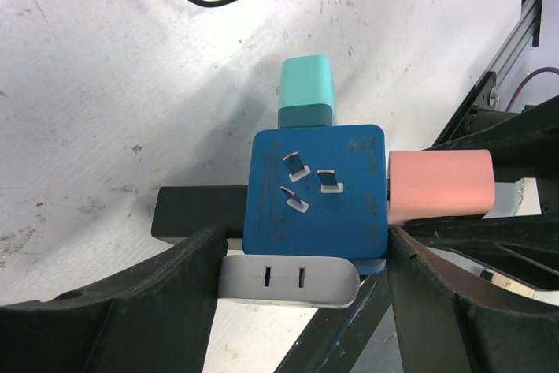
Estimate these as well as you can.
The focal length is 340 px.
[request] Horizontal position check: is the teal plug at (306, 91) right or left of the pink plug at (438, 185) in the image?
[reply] left
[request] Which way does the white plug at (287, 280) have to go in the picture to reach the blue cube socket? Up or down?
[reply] up
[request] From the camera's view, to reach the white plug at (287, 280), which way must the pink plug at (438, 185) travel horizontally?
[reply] left
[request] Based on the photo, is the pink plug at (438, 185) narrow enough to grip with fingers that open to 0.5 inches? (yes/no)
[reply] no
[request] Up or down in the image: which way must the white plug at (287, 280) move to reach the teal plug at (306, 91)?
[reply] up
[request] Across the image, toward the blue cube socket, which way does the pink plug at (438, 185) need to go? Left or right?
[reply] left
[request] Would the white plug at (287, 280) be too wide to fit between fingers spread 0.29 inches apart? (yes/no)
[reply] yes
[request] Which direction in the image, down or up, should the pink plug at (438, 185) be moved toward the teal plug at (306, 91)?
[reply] up
